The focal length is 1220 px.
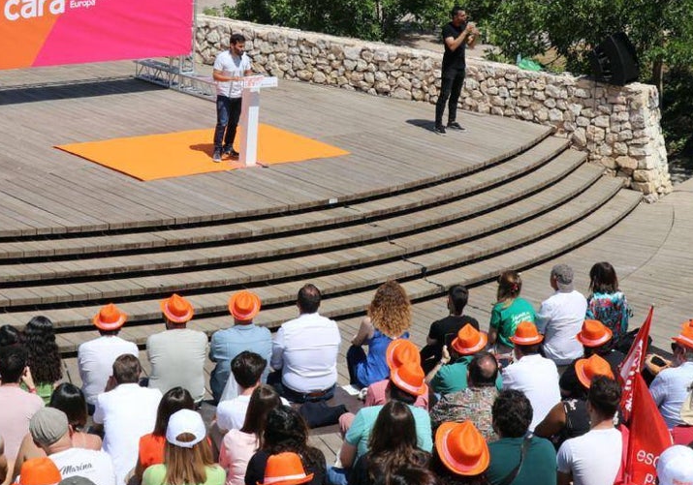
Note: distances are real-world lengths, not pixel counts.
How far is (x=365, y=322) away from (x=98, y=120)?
26.2 ft

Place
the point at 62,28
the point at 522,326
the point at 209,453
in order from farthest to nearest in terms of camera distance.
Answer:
the point at 62,28, the point at 522,326, the point at 209,453

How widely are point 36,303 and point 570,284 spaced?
4.76m

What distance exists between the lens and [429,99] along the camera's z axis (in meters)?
17.9

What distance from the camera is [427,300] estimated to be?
12803 millimetres

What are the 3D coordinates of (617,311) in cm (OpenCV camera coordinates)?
(212, 54, 956)

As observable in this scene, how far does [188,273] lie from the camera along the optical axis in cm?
1185

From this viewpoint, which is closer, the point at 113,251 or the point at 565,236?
the point at 113,251

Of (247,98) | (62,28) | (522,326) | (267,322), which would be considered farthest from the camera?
(62,28)

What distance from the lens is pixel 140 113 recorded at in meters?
16.4

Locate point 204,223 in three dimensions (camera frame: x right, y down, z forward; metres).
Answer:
(-1.43, -0.20, 12.27)

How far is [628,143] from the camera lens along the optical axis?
55.0ft

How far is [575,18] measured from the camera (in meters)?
18.4

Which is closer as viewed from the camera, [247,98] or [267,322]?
[267,322]

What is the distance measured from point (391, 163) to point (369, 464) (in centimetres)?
880

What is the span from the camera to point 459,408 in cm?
715

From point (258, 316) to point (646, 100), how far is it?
24.7ft

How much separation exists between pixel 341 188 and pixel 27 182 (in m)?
3.40

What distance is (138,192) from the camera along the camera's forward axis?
12.9m

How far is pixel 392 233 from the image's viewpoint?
1321 cm

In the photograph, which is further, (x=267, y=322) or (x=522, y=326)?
(x=267, y=322)

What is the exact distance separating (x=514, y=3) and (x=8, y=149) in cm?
887

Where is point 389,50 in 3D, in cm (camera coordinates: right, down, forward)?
(64, -287, 1818)
